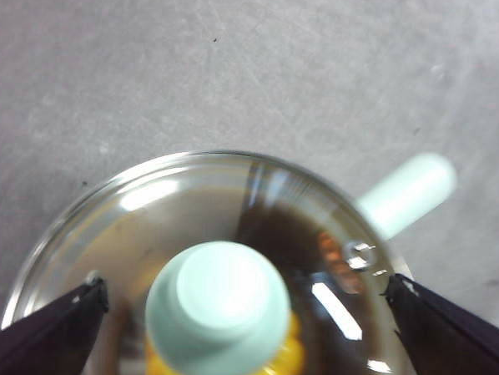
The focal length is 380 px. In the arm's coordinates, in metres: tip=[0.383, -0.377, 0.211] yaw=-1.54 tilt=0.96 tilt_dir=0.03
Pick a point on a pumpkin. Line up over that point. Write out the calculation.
Pumpkin: pixel (284, 367)
Where the gripper would land: (251, 287)
Error right in the picture ≈ 0.013 m
Error up in the picture ≈ -0.016 m
Picture right, in the arm's axes = (cos(yaw), sin(yaw)) = (cos(-1.54), sin(-1.54)) = (0.031, -1.000)
Picture up, in the arm's axes = (-sin(yaw), cos(yaw)) = (1.000, 0.031)
Move = error right × picture right + error up × picture up = 0.013 × (0.031, -1.000) + (-0.016) × (1.000, 0.031) = (-0.016, -0.013) m
New position = tip + move = (0.383, -0.377) + (-0.016, -0.013) = (0.367, -0.390) m
Length of the move = √((-0.016)² + (-0.013)²) = 0.021 m
Already lined up (within 0.02 m)? 0.021 ≥ 0.02, so no
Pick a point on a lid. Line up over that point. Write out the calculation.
Lid: pixel (184, 205)
Where the gripper would land: (251, 287)
Error right in the picture ≈ -0.030 m
Error up in the picture ≈ 0.051 m
Picture right, in the arm's axes = (cos(yaw), sin(yaw)) = (cos(-1.54), sin(-1.54)) = (0.031, -1.000)
Picture up, in the arm's axes = (-sin(yaw), cos(yaw)) = (1.000, 0.031)
Move = error right × picture right + error up × picture up = -0.030 × (0.031, -1.000) + 0.051 × (1.000, 0.031) = (0.050, 0.032) m
New position = tip + move = (0.383, -0.377) + (0.050, 0.032) = (0.433, -0.345) m
Length of the move = √(0.050² + 0.032²) = 0.059 m
Already lined up (within 0.02 m)? 0.059 ≥ 0.02, so no
